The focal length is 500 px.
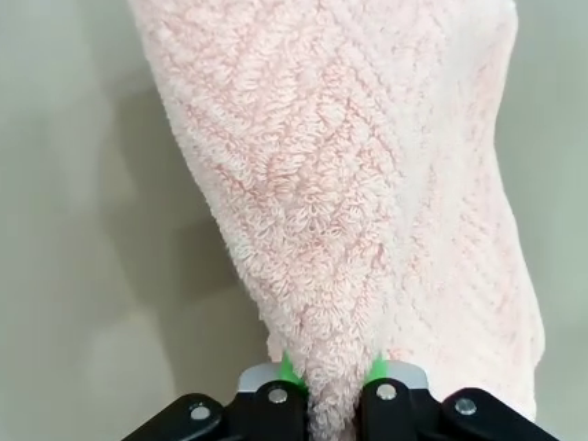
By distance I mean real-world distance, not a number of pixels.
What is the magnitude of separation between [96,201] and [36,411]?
0.085 meters

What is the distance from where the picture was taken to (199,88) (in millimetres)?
127

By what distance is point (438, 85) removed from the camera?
6.27 inches

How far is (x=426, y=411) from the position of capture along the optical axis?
11.4 centimetres

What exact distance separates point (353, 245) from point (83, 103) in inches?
4.61

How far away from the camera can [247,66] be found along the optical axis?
5.02 inches

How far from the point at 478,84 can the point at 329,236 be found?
3.77 inches

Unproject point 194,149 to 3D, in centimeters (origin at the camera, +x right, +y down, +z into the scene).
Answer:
(-2.7, -1.9, 13.2)

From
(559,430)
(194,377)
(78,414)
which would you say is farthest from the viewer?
(559,430)

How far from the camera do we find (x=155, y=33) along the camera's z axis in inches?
4.85

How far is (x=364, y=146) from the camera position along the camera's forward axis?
0.135m

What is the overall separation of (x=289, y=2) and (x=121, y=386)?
0.152m

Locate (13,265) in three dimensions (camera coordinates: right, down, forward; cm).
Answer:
(-10.2, 1.7, 16.2)

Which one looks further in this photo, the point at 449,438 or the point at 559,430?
the point at 559,430

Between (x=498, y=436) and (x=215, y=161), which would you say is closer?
(x=498, y=436)

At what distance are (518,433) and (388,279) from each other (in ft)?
0.184

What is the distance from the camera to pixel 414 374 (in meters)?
0.127

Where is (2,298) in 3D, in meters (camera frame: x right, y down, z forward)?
(-0.107, 0.029, 0.159)

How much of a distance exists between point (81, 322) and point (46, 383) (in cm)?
2.8

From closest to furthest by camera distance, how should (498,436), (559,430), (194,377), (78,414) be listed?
(498,436), (78,414), (194,377), (559,430)

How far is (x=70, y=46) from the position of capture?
0.565ft

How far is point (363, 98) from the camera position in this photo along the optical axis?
135 mm
